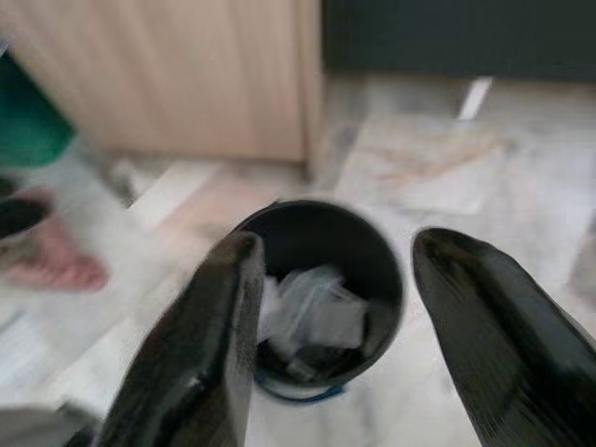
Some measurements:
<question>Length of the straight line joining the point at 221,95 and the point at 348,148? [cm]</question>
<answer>39.7 centimeters</answer>
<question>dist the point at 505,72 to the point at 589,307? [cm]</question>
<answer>53.3 centimeters</answer>
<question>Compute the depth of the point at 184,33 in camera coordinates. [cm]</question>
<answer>63.8 centimeters</answer>
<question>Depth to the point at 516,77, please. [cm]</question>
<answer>79.3 centimeters</answer>
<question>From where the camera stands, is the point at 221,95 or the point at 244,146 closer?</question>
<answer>The point at 221,95</answer>
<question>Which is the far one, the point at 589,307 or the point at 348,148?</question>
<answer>The point at 348,148</answer>
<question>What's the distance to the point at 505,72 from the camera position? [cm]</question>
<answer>79.0 centimeters</answer>
